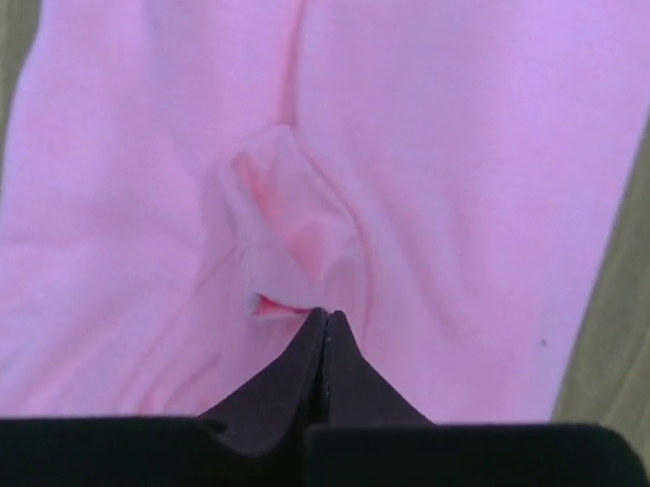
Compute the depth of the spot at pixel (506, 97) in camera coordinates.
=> 18.6 centimeters, roughly.
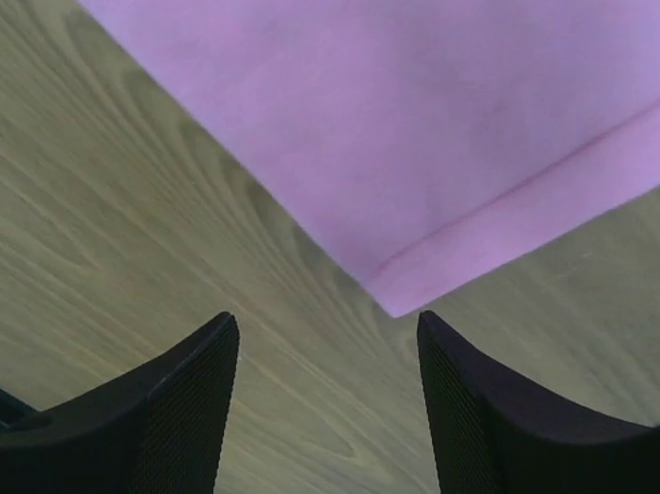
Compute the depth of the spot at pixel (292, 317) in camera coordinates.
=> 20.1 centimeters, roughly.
